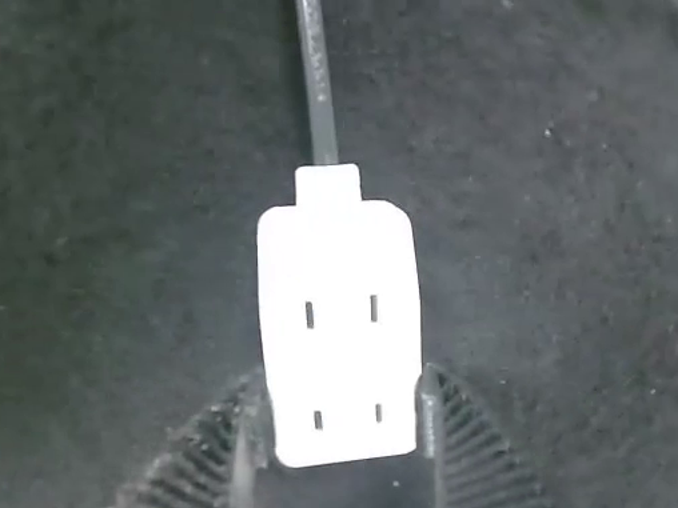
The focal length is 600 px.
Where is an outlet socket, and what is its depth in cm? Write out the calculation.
Location: (335, 300)
Edge pixels: (326, 166), (353, 459)
Span in pixels = sqrt((353 - 326)**2 + (459 - 166)**2) = 294 px
Actual span ~ 5.9 cm
Distance from the camera = focal length * actual span / span in pixels = 600 * 5.9 / 294 = 12.0 cm
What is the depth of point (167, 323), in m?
0.124
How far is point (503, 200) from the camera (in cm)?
12.8
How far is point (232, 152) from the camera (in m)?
0.119
